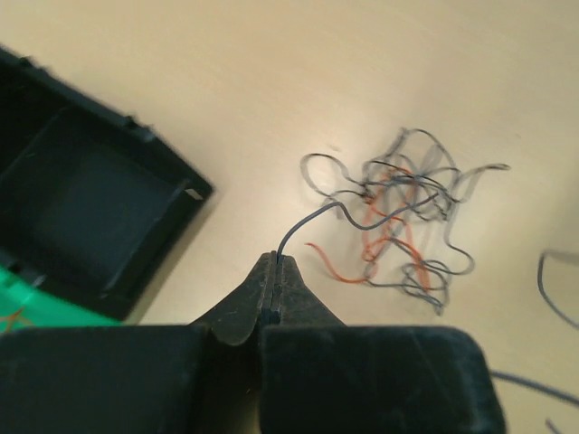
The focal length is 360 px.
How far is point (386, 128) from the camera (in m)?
0.332
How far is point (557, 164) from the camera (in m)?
0.333
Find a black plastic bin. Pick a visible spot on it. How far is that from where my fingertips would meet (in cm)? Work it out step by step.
Where the fingertips would meet: pixel (278, 260), depth ≈ 14.9 cm
Black plastic bin: pixel (97, 196), depth ≈ 29.8 cm
Forward = object depth − fingertip depth = 29.8 − 14.9 = 14.9 cm
Right of the fingertips ≈ -15.9 cm
Down from the fingertips ≈ -3.8 cm
Total distance = √(forward² + right² + down²) = √(14.9² + (-15.9)² + (-3.8)²) = 22.1 cm
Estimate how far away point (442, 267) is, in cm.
30.4
